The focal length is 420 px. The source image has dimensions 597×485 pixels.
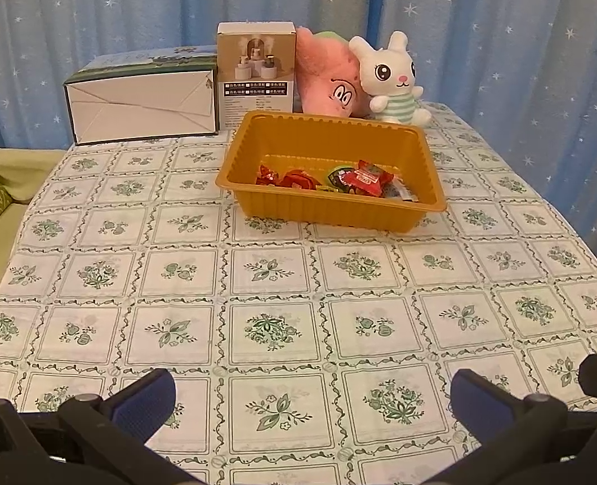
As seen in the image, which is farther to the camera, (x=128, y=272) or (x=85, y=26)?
(x=85, y=26)

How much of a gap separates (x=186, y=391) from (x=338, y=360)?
0.460 ft

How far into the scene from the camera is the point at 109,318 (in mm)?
394

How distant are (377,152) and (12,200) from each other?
1.142 m

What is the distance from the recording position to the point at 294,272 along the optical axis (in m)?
0.458

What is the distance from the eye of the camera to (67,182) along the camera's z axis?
0.584 meters

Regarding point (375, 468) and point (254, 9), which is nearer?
point (375, 468)

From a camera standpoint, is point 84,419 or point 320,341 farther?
point 320,341

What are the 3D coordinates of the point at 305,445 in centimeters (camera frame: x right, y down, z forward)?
(0.5, 16.0, 30.5)

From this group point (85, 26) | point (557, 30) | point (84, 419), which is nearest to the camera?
point (84, 419)

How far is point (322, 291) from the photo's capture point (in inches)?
17.26

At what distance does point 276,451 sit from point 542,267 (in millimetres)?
401

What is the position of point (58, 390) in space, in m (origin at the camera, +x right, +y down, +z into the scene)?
(-0.221, 0.131, 0.323)

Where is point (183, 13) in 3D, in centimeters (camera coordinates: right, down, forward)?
(-28.5, -56.6, 90.0)

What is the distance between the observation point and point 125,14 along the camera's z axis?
87.0 centimetres

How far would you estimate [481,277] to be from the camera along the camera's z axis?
1.515ft

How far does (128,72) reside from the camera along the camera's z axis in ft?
2.054

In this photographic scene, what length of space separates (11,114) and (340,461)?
4.558 ft

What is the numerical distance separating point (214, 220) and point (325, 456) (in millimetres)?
323

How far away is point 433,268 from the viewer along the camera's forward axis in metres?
0.471

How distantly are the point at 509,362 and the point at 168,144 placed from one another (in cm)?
60.1

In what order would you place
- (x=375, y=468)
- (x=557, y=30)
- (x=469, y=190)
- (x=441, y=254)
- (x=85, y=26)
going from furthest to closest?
(x=85, y=26) → (x=557, y=30) → (x=469, y=190) → (x=441, y=254) → (x=375, y=468)

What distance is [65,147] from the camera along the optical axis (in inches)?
45.93
